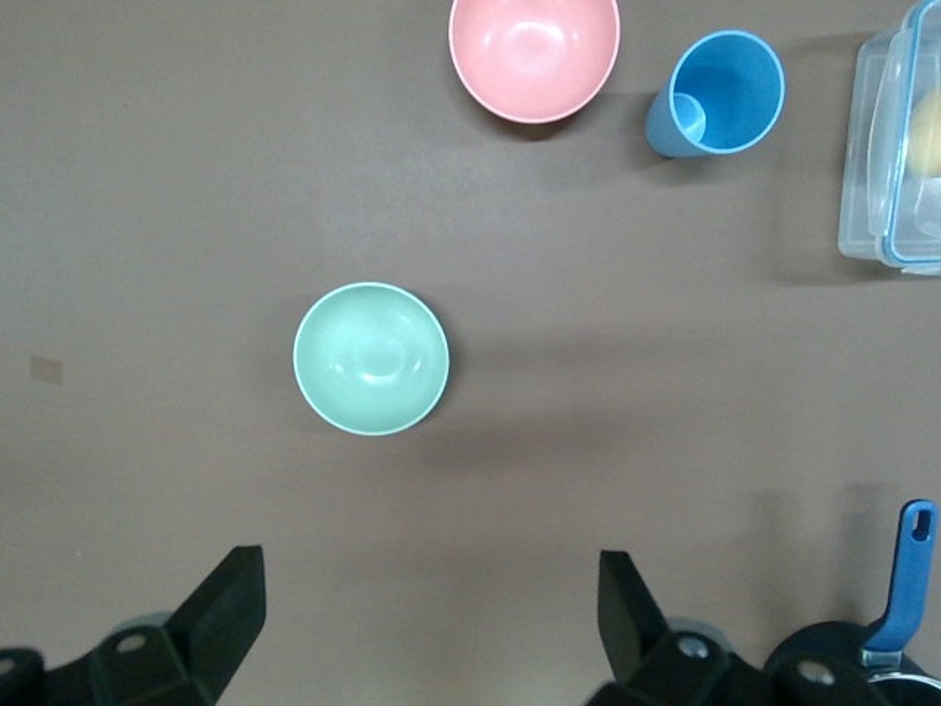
Q1. For a two-finger grasp, how wide is the pale mint-green bowl @ (371, 346) in meters? Round it. Number only.
A1. 0.14

Q2. At what distance from the camera does the pale mint-green bowl @ (371, 346) appear in meters? Round it. Number only.
A2. 0.54

